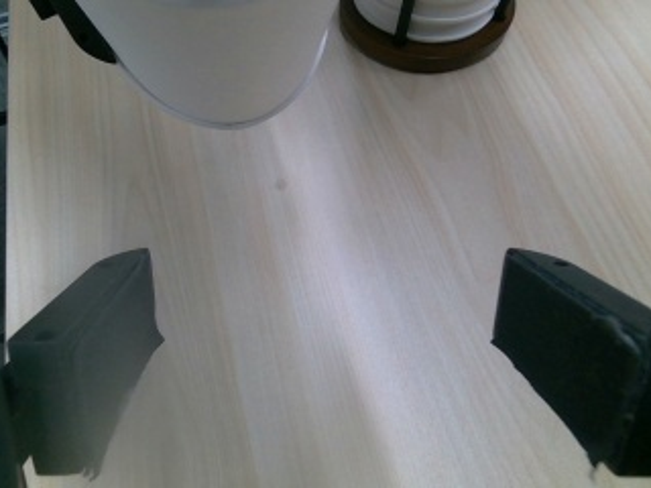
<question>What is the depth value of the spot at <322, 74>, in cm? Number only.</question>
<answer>26.8</answer>
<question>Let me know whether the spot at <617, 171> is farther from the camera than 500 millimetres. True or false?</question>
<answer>false</answer>
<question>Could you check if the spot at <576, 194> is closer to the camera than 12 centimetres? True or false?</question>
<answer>false</answer>
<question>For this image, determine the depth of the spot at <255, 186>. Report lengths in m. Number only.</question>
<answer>0.238</answer>
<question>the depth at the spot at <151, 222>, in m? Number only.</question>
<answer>0.228</answer>
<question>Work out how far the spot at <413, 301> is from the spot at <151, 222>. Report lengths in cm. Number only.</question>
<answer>14.1</answer>
